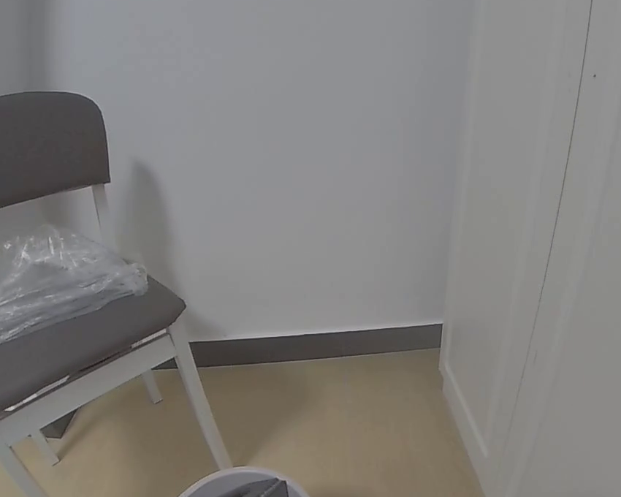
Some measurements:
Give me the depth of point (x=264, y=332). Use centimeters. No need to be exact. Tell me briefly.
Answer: Seen from the camera, point (x=264, y=332) lies at a depth of 114 centimeters.
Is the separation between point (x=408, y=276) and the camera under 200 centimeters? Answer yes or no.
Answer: yes
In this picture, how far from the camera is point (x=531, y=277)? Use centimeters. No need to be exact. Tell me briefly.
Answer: In camera coordinates, point (x=531, y=277) has a depth of 42 centimeters.
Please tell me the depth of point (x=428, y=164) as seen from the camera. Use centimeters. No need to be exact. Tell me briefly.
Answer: In camera coordinates, point (x=428, y=164) has a depth of 93 centimeters.
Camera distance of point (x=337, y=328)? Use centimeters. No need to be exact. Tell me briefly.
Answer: Point (x=337, y=328) lies at roughly 112 centimeters from the camera.
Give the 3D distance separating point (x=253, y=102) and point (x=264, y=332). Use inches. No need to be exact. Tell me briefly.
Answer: The segment joining point (x=253, y=102) and point (x=264, y=332) has a length of 25 inches.
